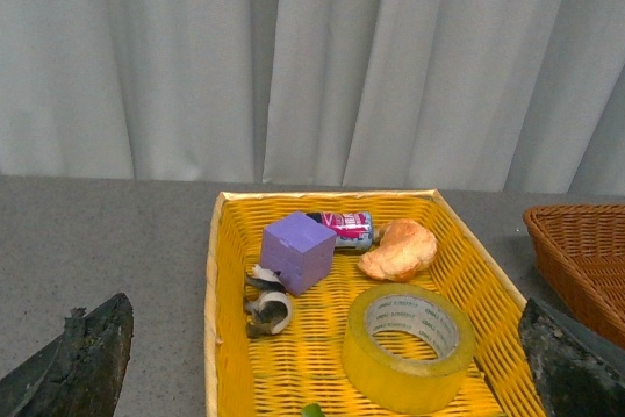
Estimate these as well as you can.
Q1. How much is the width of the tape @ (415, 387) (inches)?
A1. Approx. 3.9 in

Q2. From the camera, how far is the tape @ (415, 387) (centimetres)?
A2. Approx. 36.7 cm

